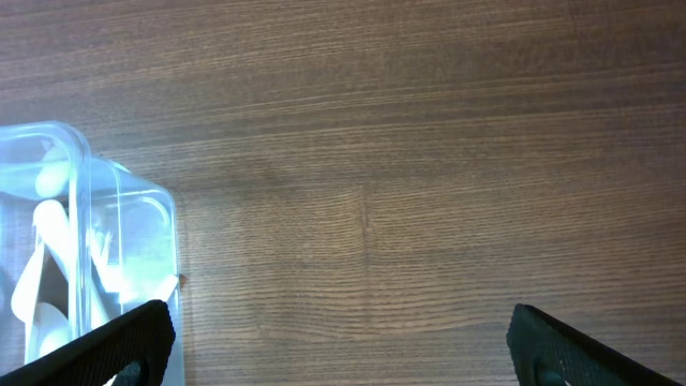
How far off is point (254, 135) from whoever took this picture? Around 0.259 metres.
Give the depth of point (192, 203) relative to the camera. 0.252 metres or so.
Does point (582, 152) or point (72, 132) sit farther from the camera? The farther one is point (582, 152).
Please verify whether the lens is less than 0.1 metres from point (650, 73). no
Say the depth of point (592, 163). Close to 0.236 metres.
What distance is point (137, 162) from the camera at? Close to 0.262 metres.
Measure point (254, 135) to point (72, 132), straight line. approx 0.116 metres
